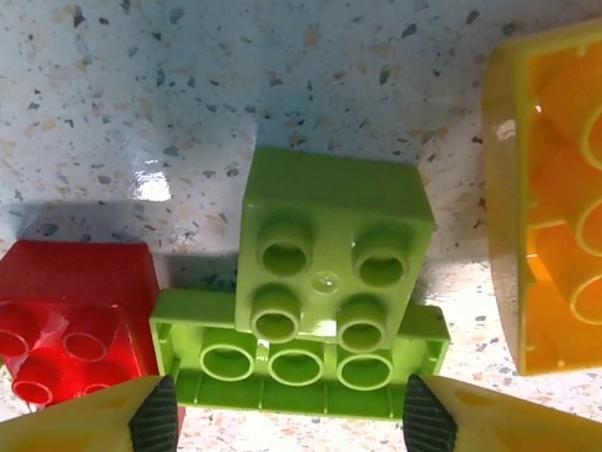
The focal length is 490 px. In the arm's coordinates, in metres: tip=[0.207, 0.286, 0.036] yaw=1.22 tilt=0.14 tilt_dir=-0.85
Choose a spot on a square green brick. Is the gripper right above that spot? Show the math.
Square green brick: at (332, 245)
Going straight down, the gripper lands at: (295, 338)
Offset right in the image: about 0.006 m
Offset up in the image: about 0.031 m
Image right, in the arm's axes = (cos(yaw), sin(yaw)) = (cos(1.22), sin(1.22)) = (0.344, 0.939)
Image up, in the arm's axes = (-sin(yaw), cos(yaw)) = (-0.939, 0.344)
Move = offset right * image right + offset up * image up = 0.006 * (0.344, 0.939) + 0.031 * (-0.939, 0.344) = (-0.027, 0.016) m
New position = tip + move = (0.207, 0.286) + (-0.027, 0.016) = (0.180, 0.302) m
Distance to move = sqrt((-0.027)^2 + 0.016^2) = 0.031 m
Lined up (within 0.02 m)? 0.031 >= 0.02, so no
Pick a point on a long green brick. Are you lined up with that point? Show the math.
Long green brick: at (301, 363)
Going straight down, the gripper lands at: (295, 338)
Offset right in the image: about 0.001 m
Offset up in the image: about -0.012 m
Image right, in the arm's axes = (cos(yaw), sin(yaw)) = (cos(1.22), sin(1.22)) = (0.344, 0.939)
Image up, in the arm's axes = (-sin(yaw), cos(yaw)) = (-0.939, 0.344)
Move = offset right * image right + offset up * image up = 0.001 * (0.344, 0.939) + (-0.012) * (-0.939, 0.344) = (0.012, -0.003) m
New position = tip + move = (0.207, 0.286) + (0.012, -0.003) = (0.219, 0.283) m
Distance to move = sqrt(0.012^2 + (-0.003)^2) = 0.012 m
Lined up (within 0.02 m)? 0.012 < 0.02, so yes
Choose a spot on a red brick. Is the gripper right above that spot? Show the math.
Red brick: at (70, 307)
Going straight down, the gripper lands at: (295, 338)
Offset right in the image: about -0.044 m
Offset up in the image: about 0.014 m
Image right, in the arm's axes = (cos(yaw), sin(yaw)) = (cos(1.22), sin(1.22)) = (0.344, 0.939)
Image up, in the arm's axes = (-sin(yaw), cos(yaw)) = (-0.939, 0.344)
Move = offset right * image right + offset up * image up = -0.044 * (0.344, 0.939) + 0.014 * (-0.939, 0.344) = (-0.028, -0.036) m
New position = tip + move = (0.207, 0.286) + (-0.028, -0.036) = (0.179, 0.250) m
Distance to move = sqrt((-0.028)^2 + (-0.036)^2) = 0.046 m
Lined up (within 0.02 m)? 0.046 >= 0.02, so no
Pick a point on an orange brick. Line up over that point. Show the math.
Orange brick: at (587, 232)
Going straight down, the gripper lands at: (295, 338)
Offset right in the image: about 0.047 m
Offset up in the image: about 0.035 m
Image right, in the arm's axes = (cos(yaw), sin(yaw)) = (cos(1.22), sin(1.22)) = (0.344, 0.939)
Image up, in the arm's axes = (-sin(yaw), cos(yaw)) = (-0.939, 0.344)
Move = offset right * image right + offset up * image up = 0.047 * (0.344, 0.939) + 0.035 * (-0.939, 0.344) = (-0.017, 0.056) m
New position = tip + move = (0.207, 0.286) + (-0.017, 0.056) = (0.190, 0.342) m
Distance to move = sqrt((-0.017)^2 + 0.056^2) = 0.059 m
Lined up before moving (within 0.02 m)? 0.059 >= 0.02, so no
